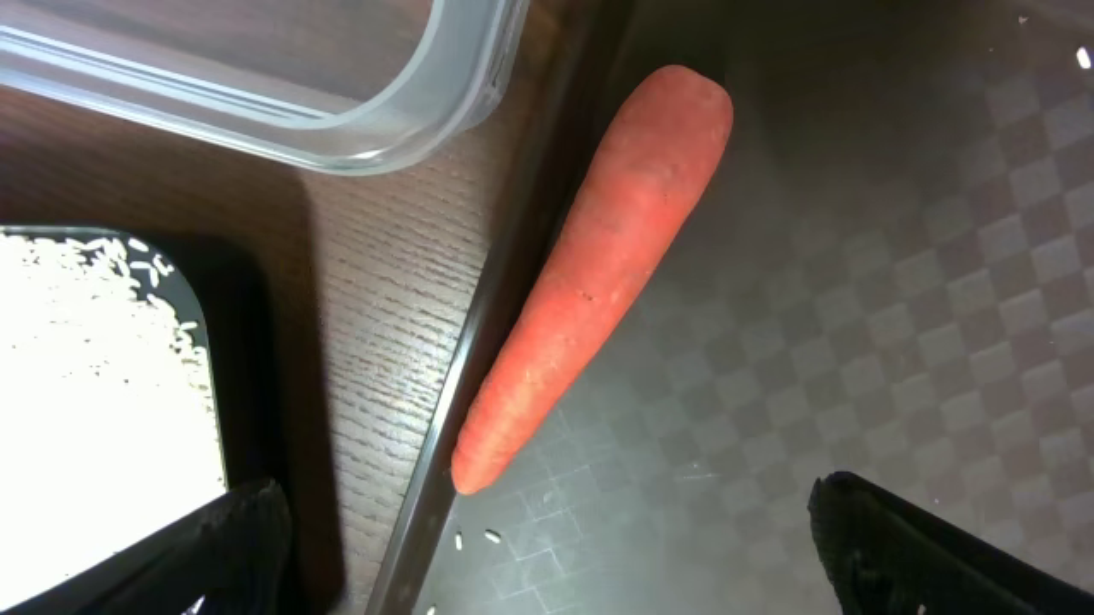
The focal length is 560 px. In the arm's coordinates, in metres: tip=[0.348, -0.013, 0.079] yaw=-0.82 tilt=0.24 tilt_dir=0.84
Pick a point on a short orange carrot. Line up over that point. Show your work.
Short orange carrot: pixel (662, 146)
Going straight down, the gripper lands at: (553, 379)
Error right in the image ≈ 0.026 m
Error up in the image ≈ 0.063 m
Image right, in the arm's axes = (cos(yaw), sin(yaw)) = (cos(-0.82), sin(-0.82)) = (0.682, -0.731)
Image up, in the arm's axes = (-sin(yaw), cos(yaw)) = (0.731, 0.682)
Move = error right * image right + error up * image up = 0.026 * (0.682, -0.731) + 0.063 * (0.731, 0.682) = (0.064, 0.024) m
New position = tip + move = (0.348, -0.013) + (0.064, 0.024) = (0.412, 0.011) m
Length of the move = sqrt(0.064^2 + 0.024^2) = 0.068 m
Lined up before the move (within 0.02 m)? 0.068 >= 0.02, so no
